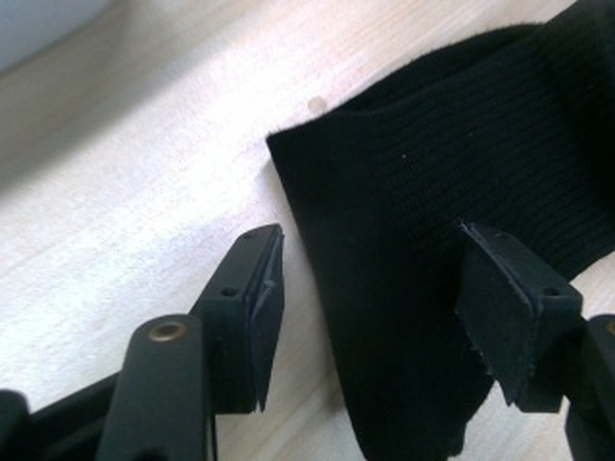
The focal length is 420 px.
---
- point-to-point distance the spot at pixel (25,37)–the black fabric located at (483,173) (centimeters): 12.5
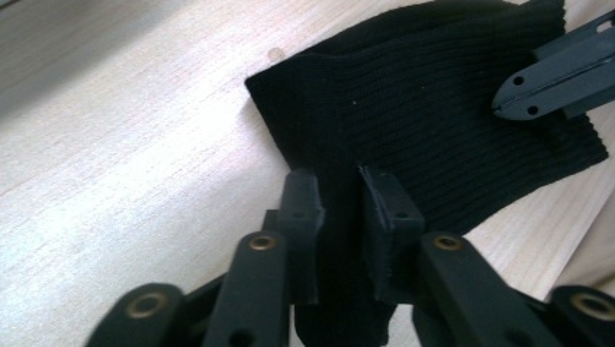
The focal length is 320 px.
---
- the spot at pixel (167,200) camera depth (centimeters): 10.1
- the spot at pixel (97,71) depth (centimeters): 10.1
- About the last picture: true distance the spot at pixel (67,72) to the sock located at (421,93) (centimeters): 11.3
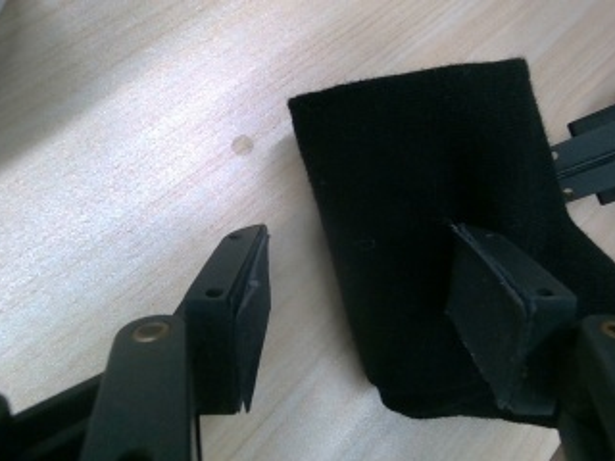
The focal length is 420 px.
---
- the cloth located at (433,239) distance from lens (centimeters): 9.3
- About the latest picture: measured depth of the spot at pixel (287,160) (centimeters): 12.9
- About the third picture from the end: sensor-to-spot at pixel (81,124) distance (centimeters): 12.2
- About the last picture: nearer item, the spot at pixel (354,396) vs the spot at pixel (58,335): spot at pixel (58,335)
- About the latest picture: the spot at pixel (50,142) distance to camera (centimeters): 11.0
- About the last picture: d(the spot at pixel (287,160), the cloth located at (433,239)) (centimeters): 5.5
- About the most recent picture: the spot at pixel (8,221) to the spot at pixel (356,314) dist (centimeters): 8.9
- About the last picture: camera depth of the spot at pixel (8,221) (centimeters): 10.6
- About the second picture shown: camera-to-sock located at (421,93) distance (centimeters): 10.2
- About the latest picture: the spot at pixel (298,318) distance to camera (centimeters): 12.4
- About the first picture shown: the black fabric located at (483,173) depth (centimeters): 11.3
